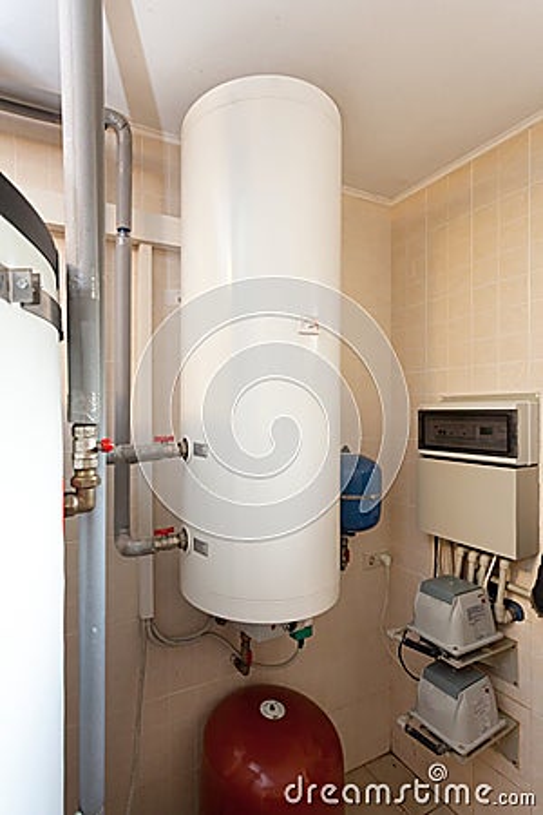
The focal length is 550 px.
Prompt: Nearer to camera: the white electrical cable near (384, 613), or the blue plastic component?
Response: The blue plastic component.

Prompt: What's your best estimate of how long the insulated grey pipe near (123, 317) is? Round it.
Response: ~1.2 metres.

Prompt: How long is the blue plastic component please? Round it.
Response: ~0.2 metres.

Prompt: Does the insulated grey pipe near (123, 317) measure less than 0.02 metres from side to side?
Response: Nope.

